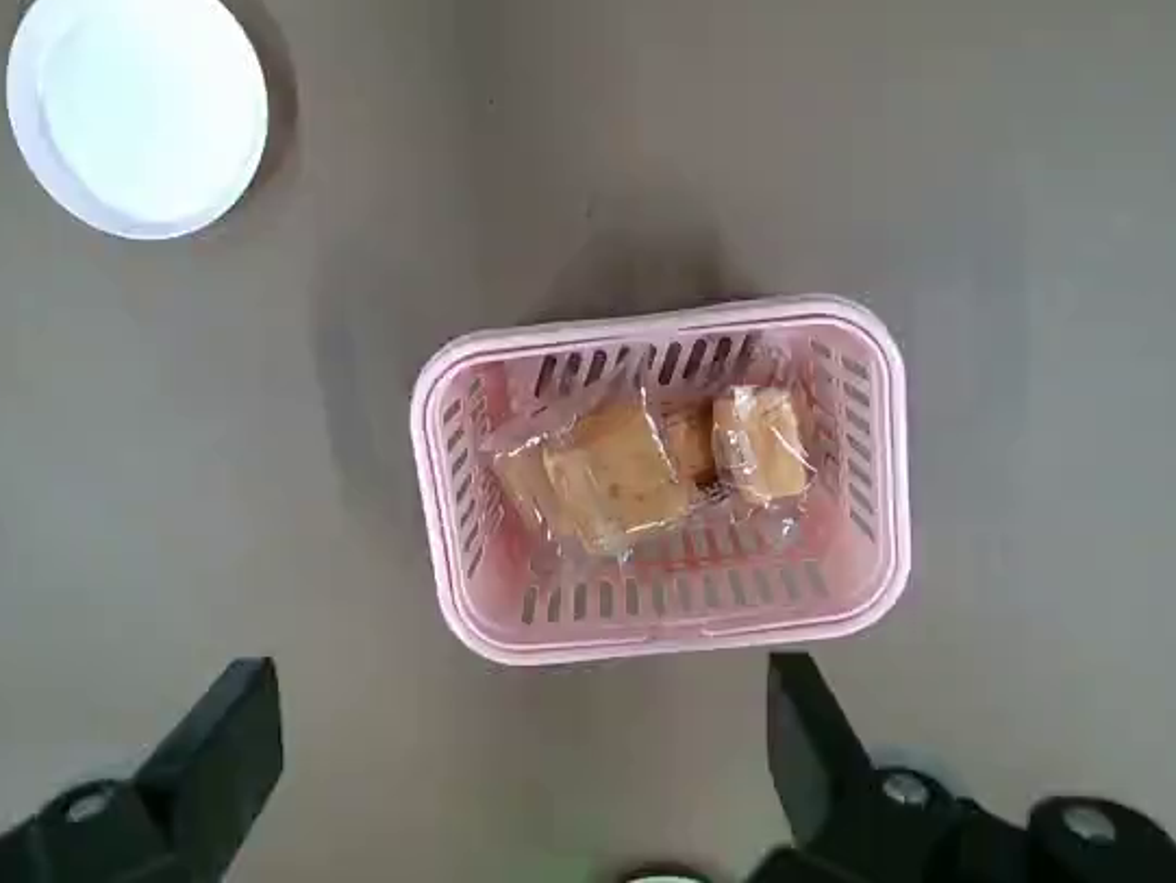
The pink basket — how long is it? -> 269 millimetres.
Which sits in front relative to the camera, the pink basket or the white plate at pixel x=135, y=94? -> The pink basket.
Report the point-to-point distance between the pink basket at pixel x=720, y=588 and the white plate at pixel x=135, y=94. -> 518 millimetres.
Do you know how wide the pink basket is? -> 187 millimetres.
